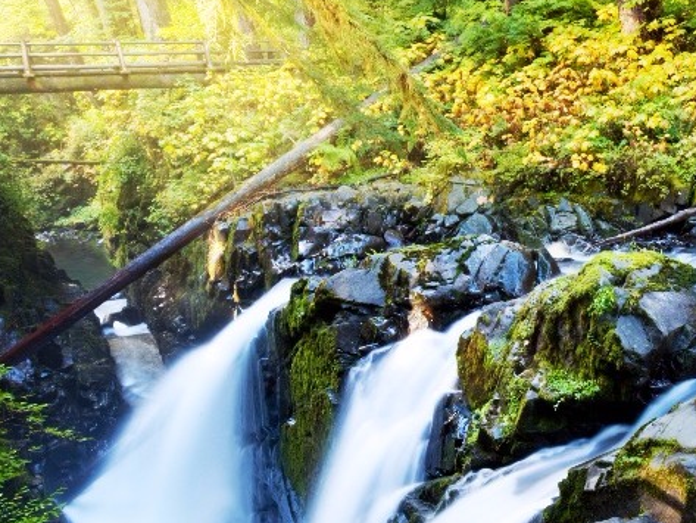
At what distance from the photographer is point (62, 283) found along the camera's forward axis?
47.8 ft

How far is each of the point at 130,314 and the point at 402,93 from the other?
11314 mm

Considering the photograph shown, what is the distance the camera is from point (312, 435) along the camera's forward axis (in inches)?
331

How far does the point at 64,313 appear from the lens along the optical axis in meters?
11.0

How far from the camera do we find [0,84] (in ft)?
48.4

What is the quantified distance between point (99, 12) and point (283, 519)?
2189 centimetres

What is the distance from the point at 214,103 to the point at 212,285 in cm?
424

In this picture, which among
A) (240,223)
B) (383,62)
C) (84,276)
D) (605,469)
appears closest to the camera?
(605,469)

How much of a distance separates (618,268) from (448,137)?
5.75 metres

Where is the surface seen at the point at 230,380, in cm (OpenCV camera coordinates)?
(-191, 195, 1056)

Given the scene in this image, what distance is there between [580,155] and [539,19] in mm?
4199

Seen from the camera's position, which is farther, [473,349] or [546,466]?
[473,349]

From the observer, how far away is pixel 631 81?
10389 mm

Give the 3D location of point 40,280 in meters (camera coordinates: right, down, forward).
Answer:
(-6.46, 0.43, 13.88)

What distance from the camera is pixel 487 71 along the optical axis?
12.9 meters

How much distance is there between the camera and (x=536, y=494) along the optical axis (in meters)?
5.18

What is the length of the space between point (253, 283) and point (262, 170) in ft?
9.22

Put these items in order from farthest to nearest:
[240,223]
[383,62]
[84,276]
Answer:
[84,276]
[240,223]
[383,62]

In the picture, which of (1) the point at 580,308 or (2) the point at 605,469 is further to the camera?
(1) the point at 580,308

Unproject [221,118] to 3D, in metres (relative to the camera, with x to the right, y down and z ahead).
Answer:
(-2.79, -3.13, 14.76)

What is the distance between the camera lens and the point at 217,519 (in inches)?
399

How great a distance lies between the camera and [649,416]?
5465 mm

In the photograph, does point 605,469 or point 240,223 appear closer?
point 605,469
